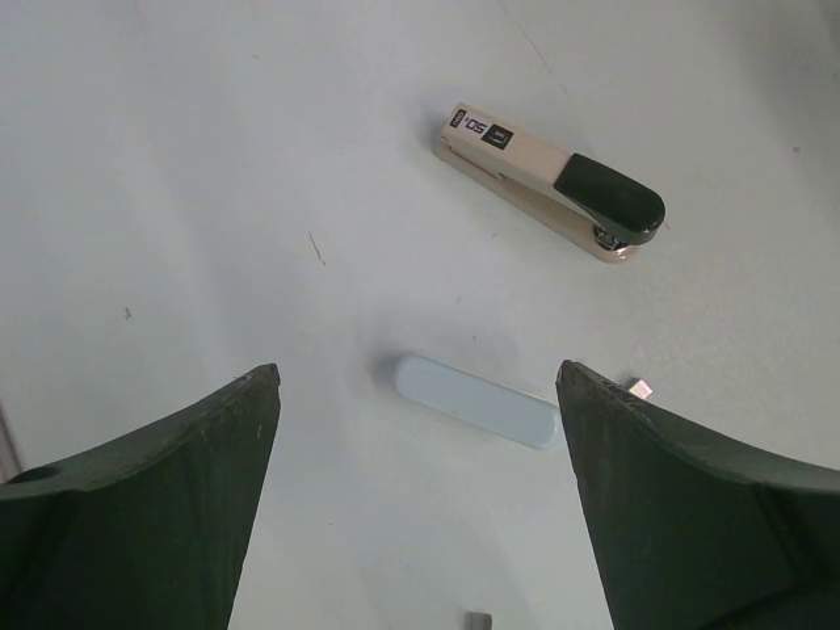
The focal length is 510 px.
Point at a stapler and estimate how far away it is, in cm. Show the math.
Pixel: (575, 196)
Endpoints: (443, 126), (651, 238)
Size in the image = sqrt((651 - 443)^2 + (238 - 126)^2) = 236 px
Actual size ≈ 14.5 cm
Depth = focal length * actual size / size in the image = 510 * 14.5 / 236 = 31.3 cm
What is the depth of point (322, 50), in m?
0.36
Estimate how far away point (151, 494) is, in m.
0.08
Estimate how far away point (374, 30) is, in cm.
35.8
